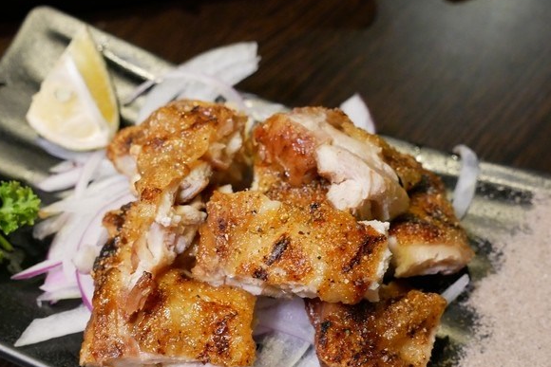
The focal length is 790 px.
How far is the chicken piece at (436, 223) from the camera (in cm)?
32.7
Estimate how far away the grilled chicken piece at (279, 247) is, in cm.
29.7
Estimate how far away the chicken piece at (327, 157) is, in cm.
32.4
